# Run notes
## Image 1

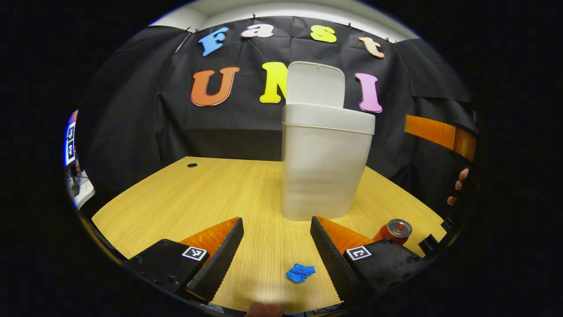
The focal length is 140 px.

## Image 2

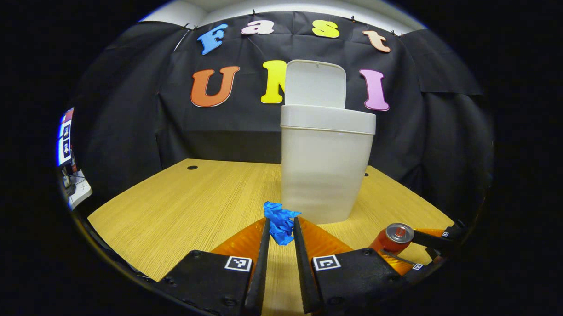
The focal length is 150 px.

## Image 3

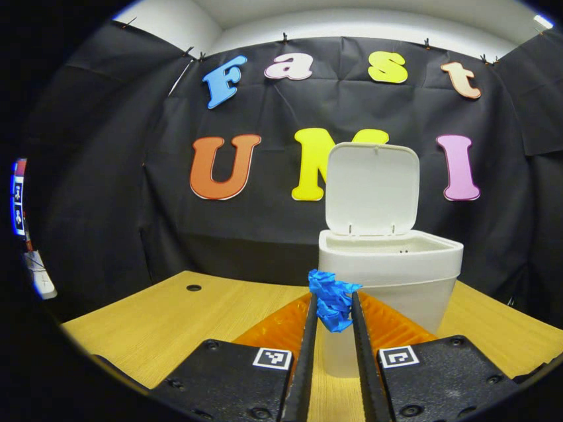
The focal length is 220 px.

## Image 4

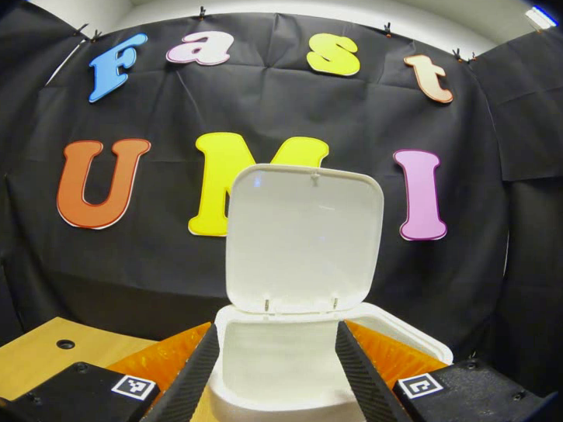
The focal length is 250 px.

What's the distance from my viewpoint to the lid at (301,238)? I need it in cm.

Around 27 centimeters.

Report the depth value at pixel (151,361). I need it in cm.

Around 8 centimeters.

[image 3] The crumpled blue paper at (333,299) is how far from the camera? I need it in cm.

Around 14 centimeters.

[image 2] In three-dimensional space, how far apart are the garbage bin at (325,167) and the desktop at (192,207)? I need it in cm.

Around 34 centimeters.

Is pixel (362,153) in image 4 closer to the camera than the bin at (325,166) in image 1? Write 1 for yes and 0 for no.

0

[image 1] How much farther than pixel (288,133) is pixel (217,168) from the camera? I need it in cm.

Around 32 centimeters.

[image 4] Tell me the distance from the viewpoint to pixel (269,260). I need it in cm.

Around 26 centimeters.

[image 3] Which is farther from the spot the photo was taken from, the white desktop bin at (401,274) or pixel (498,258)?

Pixel (498,258).

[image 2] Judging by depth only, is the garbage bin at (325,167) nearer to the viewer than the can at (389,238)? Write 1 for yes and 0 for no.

0

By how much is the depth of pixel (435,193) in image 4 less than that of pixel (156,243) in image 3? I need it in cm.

21 centimeters.

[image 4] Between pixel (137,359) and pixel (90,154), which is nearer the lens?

Pixel (137,359).

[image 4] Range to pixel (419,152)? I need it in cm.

Around 60 centimeters.

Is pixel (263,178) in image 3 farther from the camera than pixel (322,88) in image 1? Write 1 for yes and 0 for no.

1

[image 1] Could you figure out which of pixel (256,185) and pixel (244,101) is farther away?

Pixel (244,101).

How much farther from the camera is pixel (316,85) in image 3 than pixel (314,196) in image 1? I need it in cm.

43 centimeters.

